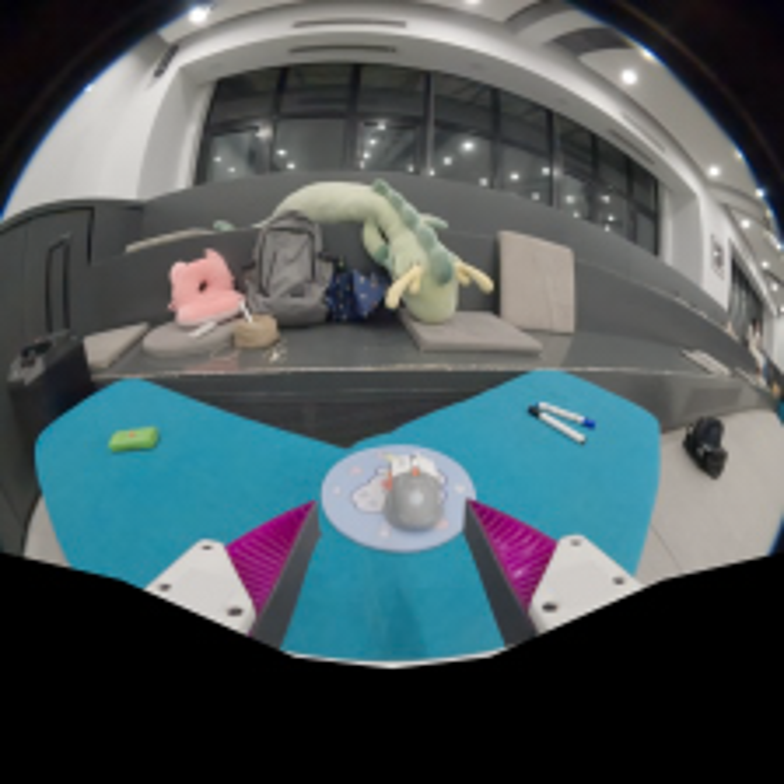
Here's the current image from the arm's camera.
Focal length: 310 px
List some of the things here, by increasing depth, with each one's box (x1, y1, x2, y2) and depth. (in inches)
1. gray ball: [385, 472, 444, 532], 12.8 in
2. light blue round mat: [322, 444, 476, 553], 14.9 in
3. gray backpack: [245, 210, 332, 326], 39.9 in
4. green dragon plush: [273, 178, 494, 322], 40.2 in
5. pink plush pillow: [168, 248, 242, 326], 40.6 in
6. beige seat cushion: [399, 308, 542, 354], 41.6 in
7. dark blue bag: [326, 270, 388, 322], 43.5 in
8. beige seat cushion: [500, 231, 578, 332], 50.9 in

